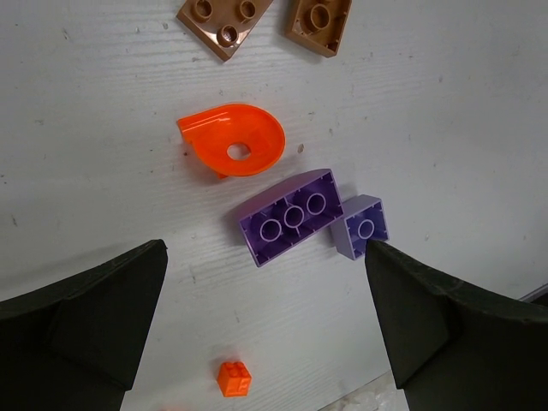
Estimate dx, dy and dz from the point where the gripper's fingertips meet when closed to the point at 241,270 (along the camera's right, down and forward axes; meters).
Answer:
(-0.016, 0.021, 0.060)

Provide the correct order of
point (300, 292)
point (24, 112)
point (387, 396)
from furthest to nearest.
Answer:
point (387, 396) → point (300, 292) → point (24, 112)

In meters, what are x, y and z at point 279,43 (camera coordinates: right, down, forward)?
(0.002, -0.095, 0.190)

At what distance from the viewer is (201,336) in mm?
206

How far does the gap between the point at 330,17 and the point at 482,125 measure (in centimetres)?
17.5

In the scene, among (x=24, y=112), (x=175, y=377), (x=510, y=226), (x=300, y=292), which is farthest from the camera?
(x=510, y=226)

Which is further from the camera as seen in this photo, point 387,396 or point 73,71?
point 387,396

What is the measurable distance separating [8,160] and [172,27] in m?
0.097

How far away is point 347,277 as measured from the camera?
0.817ft

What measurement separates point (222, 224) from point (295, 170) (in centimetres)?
5.7

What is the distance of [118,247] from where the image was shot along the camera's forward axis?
0.175 metres

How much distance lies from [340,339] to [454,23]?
252 mm

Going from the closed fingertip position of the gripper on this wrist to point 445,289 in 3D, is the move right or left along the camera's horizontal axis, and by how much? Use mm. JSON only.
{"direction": "right", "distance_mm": 50}

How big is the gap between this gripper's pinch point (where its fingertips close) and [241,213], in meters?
0.043

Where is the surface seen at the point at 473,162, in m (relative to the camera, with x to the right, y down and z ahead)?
(0.170, -0.041, 0.285)

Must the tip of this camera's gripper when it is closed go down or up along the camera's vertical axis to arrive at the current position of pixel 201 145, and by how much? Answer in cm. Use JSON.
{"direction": "up", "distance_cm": 4.9}

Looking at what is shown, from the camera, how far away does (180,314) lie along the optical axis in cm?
19.8

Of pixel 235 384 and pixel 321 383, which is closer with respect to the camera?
pixel 235 384

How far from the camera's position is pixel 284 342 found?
0.236 meters

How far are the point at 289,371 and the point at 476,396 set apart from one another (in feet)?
0.629

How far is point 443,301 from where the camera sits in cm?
8.1

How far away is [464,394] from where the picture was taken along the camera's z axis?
0.075 m

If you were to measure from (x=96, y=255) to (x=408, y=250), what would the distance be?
0.738 feet

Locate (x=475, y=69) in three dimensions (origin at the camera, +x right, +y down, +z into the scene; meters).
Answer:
(0.158, -0.112, 0.264)

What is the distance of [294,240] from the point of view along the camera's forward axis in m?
0.197

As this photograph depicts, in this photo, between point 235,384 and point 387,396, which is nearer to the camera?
point 235,384

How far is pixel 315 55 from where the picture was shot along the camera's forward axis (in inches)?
7.92
